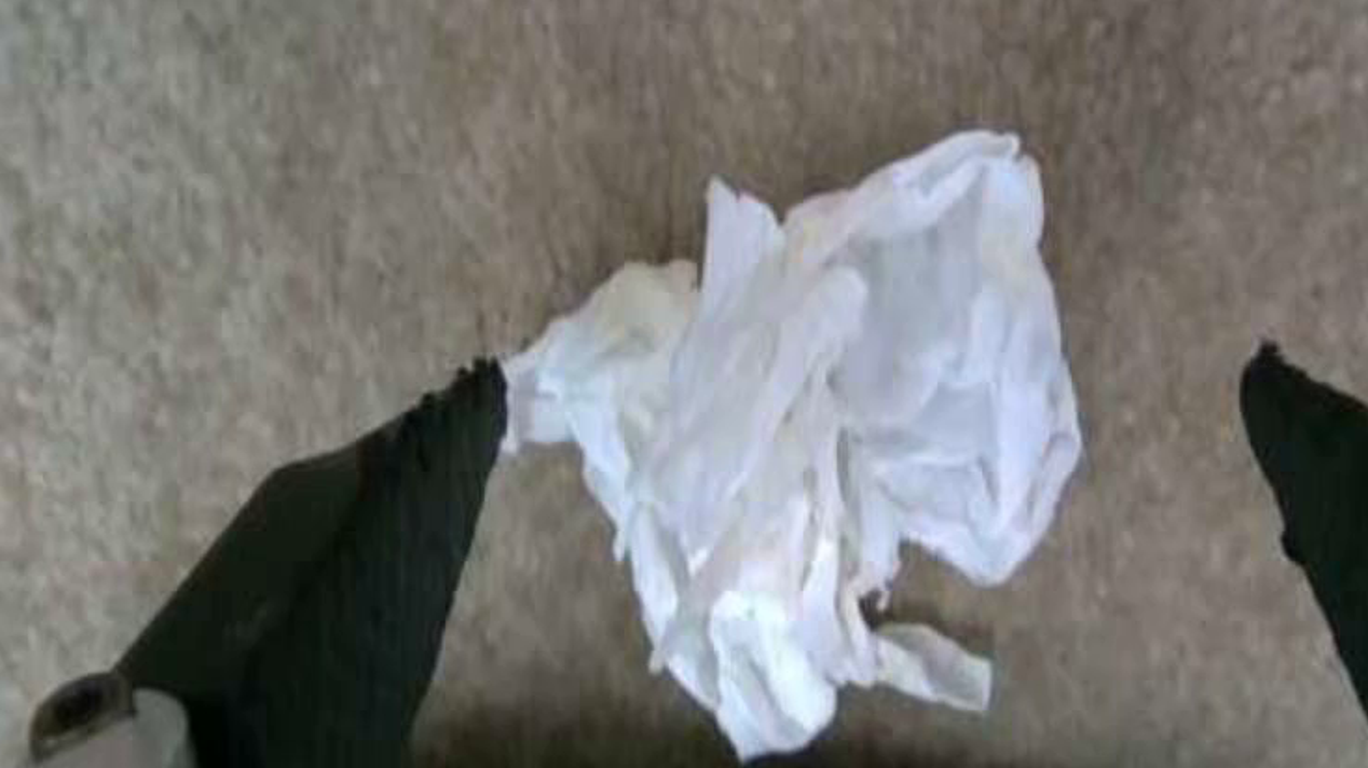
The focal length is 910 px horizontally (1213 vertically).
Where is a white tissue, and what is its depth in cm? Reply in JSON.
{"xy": [856, 394], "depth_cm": 13.9}
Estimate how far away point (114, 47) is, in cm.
15.0
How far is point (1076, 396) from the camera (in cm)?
15.0
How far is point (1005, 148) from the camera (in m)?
0.121
